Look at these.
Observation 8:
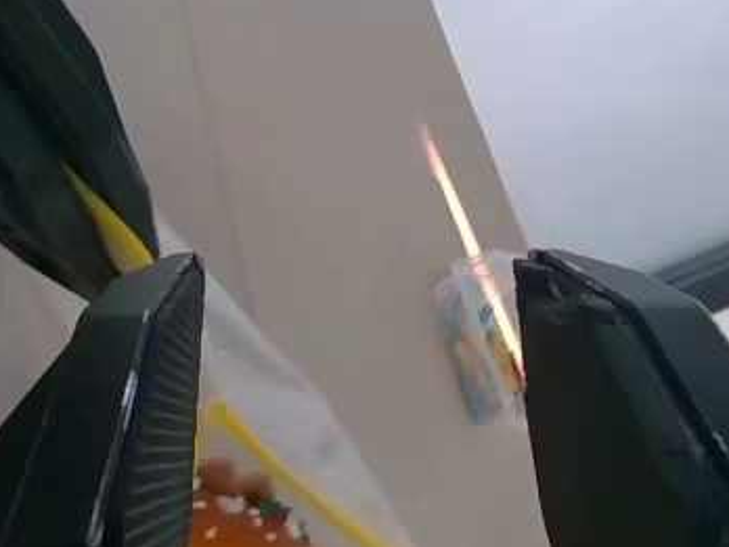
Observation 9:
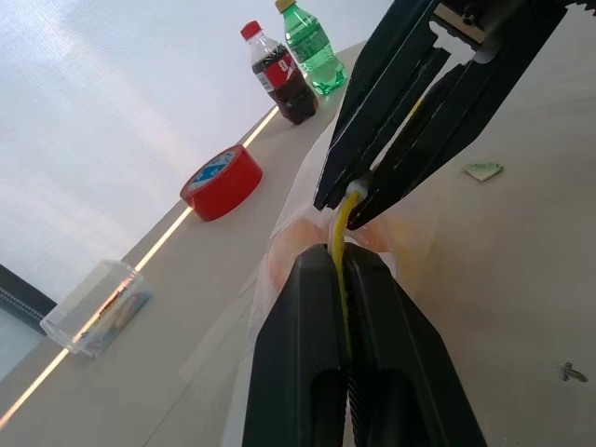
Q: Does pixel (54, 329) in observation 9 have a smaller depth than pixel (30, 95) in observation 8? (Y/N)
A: N
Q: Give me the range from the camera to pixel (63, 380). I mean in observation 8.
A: 7.0 centimetres
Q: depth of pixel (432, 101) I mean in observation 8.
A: 68.5 centimetres
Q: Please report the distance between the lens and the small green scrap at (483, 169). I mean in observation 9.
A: 24.7 centimetres
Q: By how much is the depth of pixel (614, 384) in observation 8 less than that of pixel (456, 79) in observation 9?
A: 2.6 centimetres
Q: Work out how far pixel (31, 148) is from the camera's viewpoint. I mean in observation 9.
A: 67.3 centimetres
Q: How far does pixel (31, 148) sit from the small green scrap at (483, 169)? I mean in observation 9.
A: 76.1 centimetres
